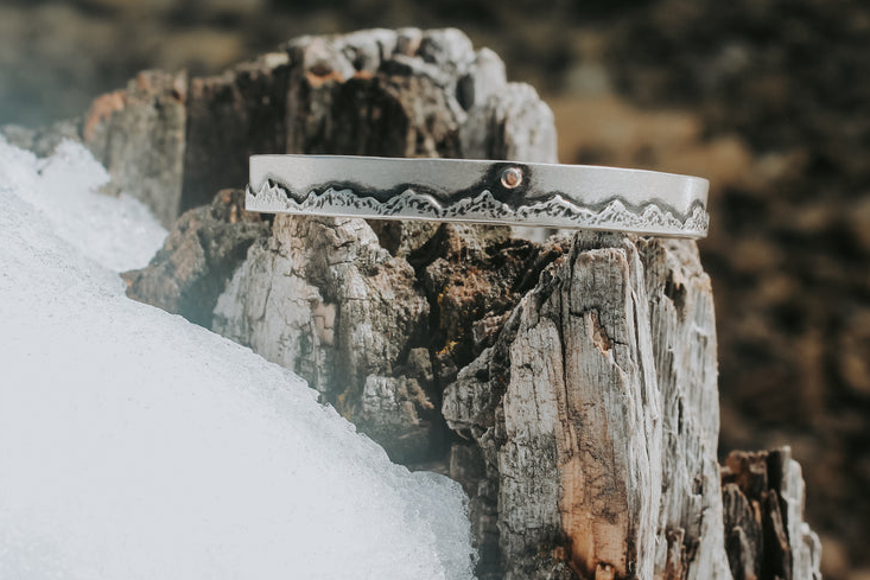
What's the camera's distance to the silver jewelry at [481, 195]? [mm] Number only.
152

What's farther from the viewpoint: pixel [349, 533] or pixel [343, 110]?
pixel [343, 110]

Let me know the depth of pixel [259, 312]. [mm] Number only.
163

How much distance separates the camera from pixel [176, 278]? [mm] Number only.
176

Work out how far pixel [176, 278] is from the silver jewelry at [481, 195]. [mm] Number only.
54

